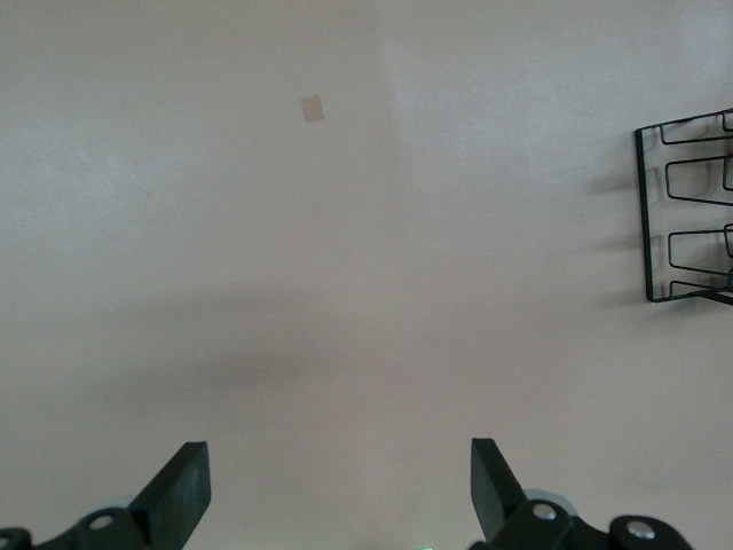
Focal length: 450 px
camera distance: the spot at column 502, row 511 less than the spot at column 52, row 391?
Yes.
